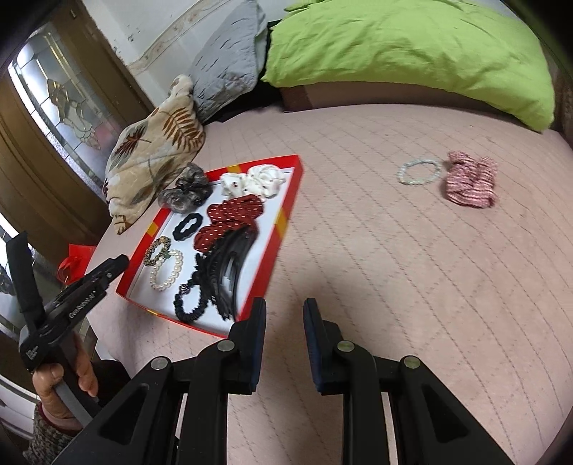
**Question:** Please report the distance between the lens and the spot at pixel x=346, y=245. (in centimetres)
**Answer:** 22.4

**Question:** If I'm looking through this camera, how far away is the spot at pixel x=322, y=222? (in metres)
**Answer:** 0.253

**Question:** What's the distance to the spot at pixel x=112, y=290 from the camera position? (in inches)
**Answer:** 13.8

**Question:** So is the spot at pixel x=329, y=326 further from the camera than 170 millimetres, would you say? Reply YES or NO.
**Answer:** NO

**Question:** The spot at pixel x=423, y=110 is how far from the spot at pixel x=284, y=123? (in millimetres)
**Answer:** 330

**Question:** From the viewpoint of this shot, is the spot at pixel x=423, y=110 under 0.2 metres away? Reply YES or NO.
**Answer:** NO

